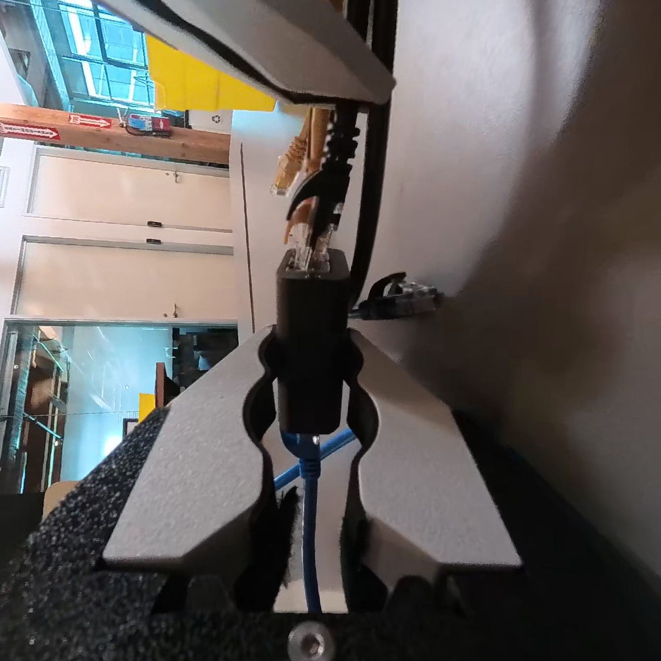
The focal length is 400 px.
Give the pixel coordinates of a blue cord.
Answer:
[308, 466]

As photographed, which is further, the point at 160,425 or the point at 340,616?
the point at 160,425

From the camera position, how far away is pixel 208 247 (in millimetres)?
4640

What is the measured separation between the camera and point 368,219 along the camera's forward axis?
121mm

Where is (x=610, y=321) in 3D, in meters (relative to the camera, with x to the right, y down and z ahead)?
(0.052, -0.001, 0.078)

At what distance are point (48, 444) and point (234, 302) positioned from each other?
7.450 feet

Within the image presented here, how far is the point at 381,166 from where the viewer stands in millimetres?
114

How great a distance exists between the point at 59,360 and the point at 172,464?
4.45 m

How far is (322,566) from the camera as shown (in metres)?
0.22

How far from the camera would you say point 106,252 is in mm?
4278

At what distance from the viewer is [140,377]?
12.558 ft

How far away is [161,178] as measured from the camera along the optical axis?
4.93 meters

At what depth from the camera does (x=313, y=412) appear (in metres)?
0.12

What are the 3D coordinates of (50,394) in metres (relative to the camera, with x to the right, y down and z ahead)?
(-2.638, 0.613, 3.531)

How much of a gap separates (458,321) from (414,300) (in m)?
0.02

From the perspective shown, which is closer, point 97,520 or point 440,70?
point 97,520

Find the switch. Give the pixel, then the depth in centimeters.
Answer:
(310, 359), 11.8 centimeters

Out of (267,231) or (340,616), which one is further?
(267,231)

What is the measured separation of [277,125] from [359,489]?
374 millimetres

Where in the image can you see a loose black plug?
[397, 300]
